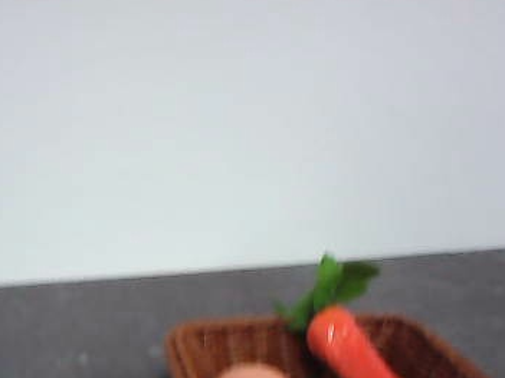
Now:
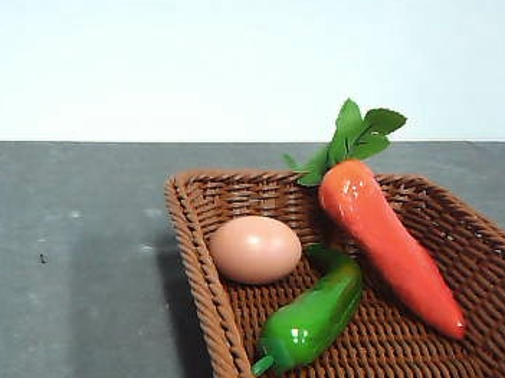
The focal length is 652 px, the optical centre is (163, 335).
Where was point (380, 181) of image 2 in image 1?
[362, 323]
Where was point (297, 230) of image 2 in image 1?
[289, 372]
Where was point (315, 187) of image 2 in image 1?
[303, 335]
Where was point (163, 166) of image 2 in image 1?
[164, 300]
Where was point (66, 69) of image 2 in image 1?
[70, 219]
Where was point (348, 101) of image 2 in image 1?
[326, 256]
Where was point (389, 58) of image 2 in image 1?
[365, 187]
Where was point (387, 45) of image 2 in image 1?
[363, 176]
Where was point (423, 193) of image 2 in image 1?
[404, 331]
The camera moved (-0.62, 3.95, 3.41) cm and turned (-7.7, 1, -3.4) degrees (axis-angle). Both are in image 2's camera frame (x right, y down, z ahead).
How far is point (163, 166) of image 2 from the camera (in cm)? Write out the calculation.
Same point in image 1: (164, 300)
Lens distortion: small
Without the rotation = (164, 300) rotated by (7.7, -1, 3.4) degrees = (157, 211)
Disparity in y = 211 - 166 = 45 px
Pixels from centre = 211 - 335 = -124 px
Depth = (focal length × move down - pixels from centre × move ahead) / disparity = (652 × 3.95 - (-124) × 3.41) / 45 = (2575.4 - (-422.84)) / 45 = 2998.24 / 45 = 66.6 cm
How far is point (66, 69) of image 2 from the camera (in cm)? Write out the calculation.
Same point in image 1: (70, 219)
Lens distortion: small
Without the rotation = (70, 219) rotated by (7.7, -1, 3.4) degrees = (65, 119)
Disparity in y = 119 - 69 = 50 px
Pixels from centre = 119 - 335 = -216 px
Depth = (focal length × move down - pixels from centre × move ahead) / disparity = (652 × 3.95 - (-216) × 3.41) / 50 = (2575.4 - (-736.56)) / 50 = 3311.96 / 50 = 66.2 cm
